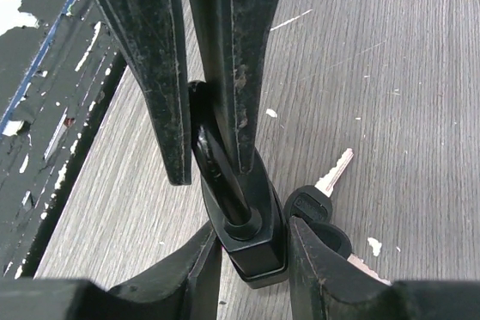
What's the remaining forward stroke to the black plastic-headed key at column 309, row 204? Approximately 1.3 in.
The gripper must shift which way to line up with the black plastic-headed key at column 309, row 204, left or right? Right.
